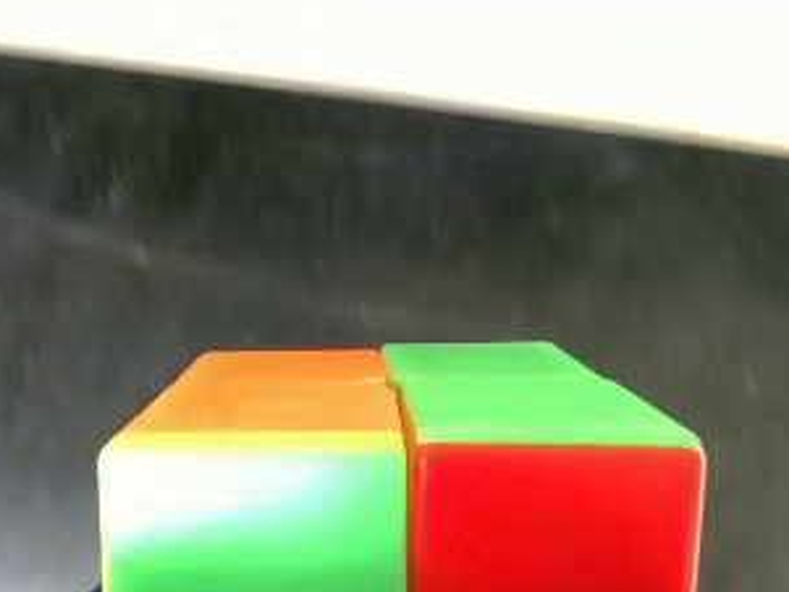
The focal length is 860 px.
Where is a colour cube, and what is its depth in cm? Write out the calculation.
Pixel: (402, 517)
Endpoints: (103, 563), (695, 563)
Size in pixels = 695 - 103 = 592 px
Physical size ~ 5.1 cm
Depth = focal length * physical size / size in pixels = 860 * 5.1 / 592 = 7.4 cm
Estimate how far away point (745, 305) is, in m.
0.28
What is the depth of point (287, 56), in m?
0.18
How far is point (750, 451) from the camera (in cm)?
27.4
